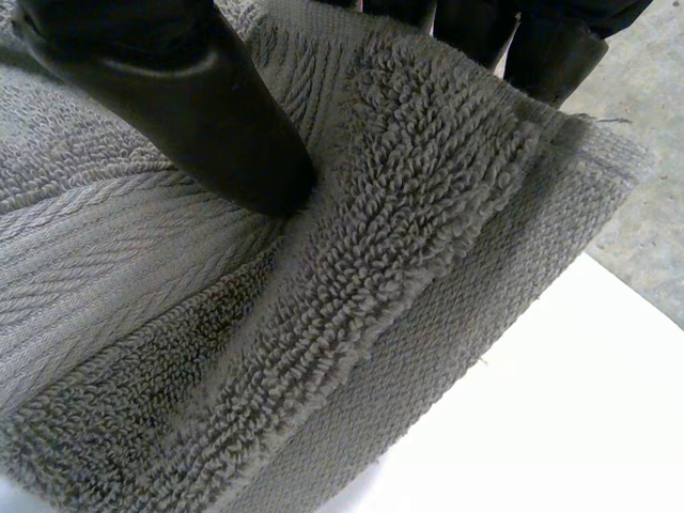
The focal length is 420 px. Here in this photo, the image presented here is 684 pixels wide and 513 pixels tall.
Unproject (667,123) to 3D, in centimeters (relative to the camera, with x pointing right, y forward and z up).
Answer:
(38.1, 48.3, 15.0)

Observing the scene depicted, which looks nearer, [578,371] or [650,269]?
[578,371]

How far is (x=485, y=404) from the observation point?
30.8cm

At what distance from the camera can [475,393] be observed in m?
0.311

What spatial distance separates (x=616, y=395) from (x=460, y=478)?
0.186 meters

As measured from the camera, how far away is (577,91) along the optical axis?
0.516 metres

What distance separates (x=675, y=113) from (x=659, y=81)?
1.62 inches

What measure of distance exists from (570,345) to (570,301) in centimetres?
5.8

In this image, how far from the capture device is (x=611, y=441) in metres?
0.330

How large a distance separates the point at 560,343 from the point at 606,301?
13.7cm

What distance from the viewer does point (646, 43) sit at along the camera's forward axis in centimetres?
47.1

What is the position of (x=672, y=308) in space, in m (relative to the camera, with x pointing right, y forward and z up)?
(0.430, 0.535, -0.071)

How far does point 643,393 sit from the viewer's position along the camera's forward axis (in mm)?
372

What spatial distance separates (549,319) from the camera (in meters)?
0.385

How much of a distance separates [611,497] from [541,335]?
4.96 inches

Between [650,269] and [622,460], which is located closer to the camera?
[622,460]

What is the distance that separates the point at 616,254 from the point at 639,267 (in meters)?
0.031

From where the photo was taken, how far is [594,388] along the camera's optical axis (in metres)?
0.355

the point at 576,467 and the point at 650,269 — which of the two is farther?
the point at 650,269

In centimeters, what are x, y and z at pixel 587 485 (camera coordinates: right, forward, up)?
(17.9, 30.0, -16.8)

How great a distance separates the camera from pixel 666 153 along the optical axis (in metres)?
0.492
